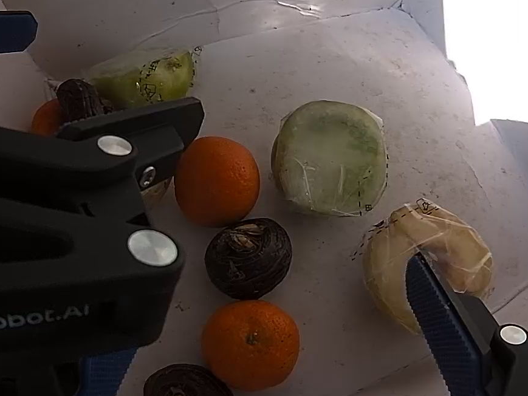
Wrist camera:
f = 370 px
<question>After rotating the picture half a turn, is the glossy round orange located at (48, 119) on the right or left of the round dark fruit located at (248, 259)?
A. right
B. left</question>
<answer>A</answer>
<question>If a scanner bar swept this photo starting at its right side, which would it pass over sooner, the round dark fruit located at (248, 259) or the glossy round orange located at (48, 119)?
A. the round dark fruit
B. the glossy round orange</question>
<answer>A</answer>
